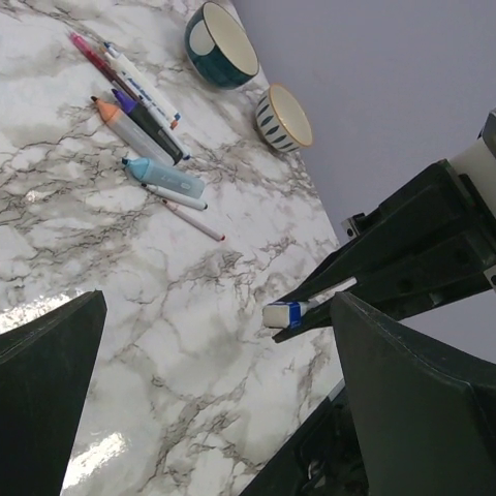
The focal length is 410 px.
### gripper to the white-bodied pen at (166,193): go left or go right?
From what I can see, left.

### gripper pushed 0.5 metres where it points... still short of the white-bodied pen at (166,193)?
no

